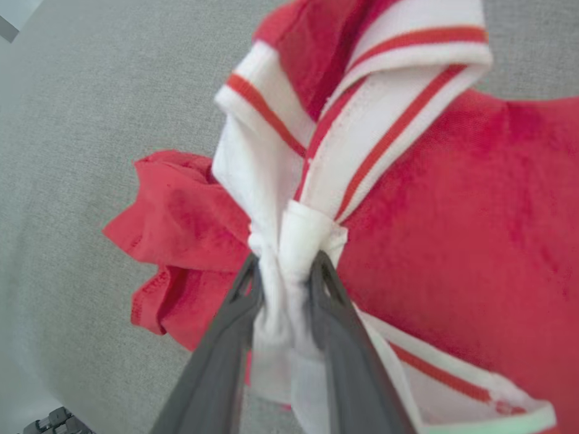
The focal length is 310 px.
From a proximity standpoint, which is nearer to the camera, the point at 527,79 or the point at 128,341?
the point at 527,79

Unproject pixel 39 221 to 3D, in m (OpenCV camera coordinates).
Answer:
(-0.189, 0.003, 0.228)

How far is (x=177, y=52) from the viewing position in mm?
233

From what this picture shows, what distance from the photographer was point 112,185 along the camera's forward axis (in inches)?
8.25

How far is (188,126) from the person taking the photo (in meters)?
0.204

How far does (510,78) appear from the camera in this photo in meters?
0.146

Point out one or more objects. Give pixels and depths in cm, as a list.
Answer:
- garment [514, 208]: 12.6 cm

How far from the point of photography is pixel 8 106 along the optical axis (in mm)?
297

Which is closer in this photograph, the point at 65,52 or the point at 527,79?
the point at 527,79

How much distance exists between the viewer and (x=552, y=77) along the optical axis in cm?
14.0

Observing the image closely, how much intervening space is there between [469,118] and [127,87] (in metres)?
0.238

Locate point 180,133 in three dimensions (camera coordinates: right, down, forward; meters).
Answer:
(-0.073, -0.056, 0.204)

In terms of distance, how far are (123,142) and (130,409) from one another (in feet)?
0.561

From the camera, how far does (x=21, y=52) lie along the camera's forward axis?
1.095ft

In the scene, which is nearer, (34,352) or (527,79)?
(527,79)

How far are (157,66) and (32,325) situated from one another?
0.208 m

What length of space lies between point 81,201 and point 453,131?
0.775ft

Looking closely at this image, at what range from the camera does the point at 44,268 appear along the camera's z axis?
21.6 centimetres
